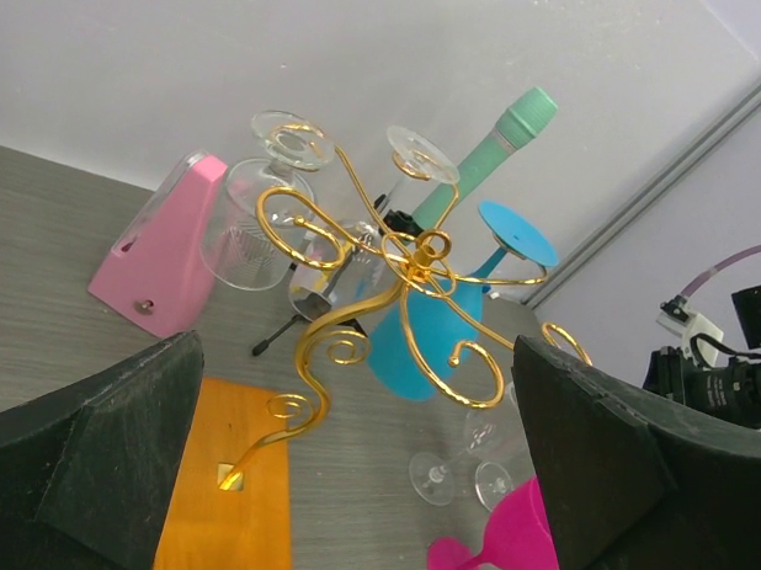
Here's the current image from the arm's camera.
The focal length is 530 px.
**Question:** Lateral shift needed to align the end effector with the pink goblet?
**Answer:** right by 143 millimeters

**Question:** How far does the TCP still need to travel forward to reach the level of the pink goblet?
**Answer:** 47 millimeters

